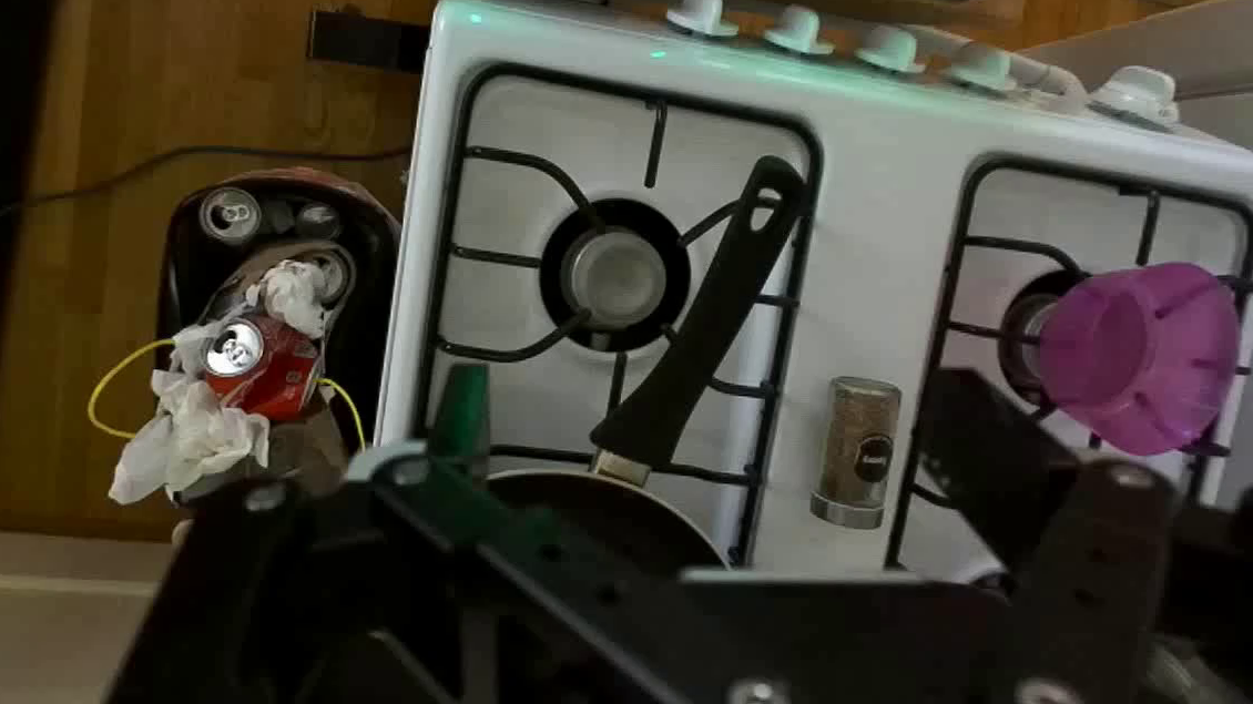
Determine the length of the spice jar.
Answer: approximately 9.7 centimetres
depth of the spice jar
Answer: approximately 52.7 centimetres
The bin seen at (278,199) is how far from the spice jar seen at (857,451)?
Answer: approximately 65.1 centimetres
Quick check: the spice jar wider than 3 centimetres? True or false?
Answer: true
